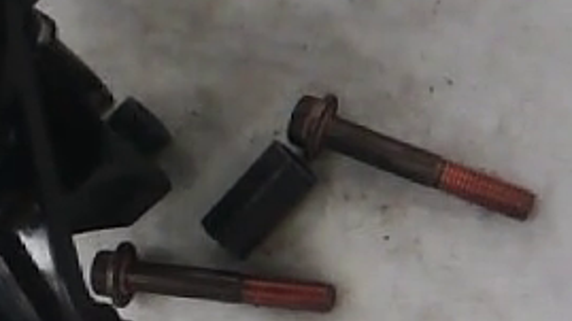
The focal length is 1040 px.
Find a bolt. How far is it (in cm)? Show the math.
Pixel: (317, 130)
Edge pixels: (291, 118), (518, 185)
Apparent size = √((518 − 291)² + (185 − 118)²) = 237 px
Physical size ≈ 6.8 cm
Distance from the camera = focal length × physical size ÷ apparent size = 1040 × 6.8 ÷ 237 = 29.8 cm
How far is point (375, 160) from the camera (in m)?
0.302
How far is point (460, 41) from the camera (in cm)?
30.4
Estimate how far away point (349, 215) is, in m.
0.312
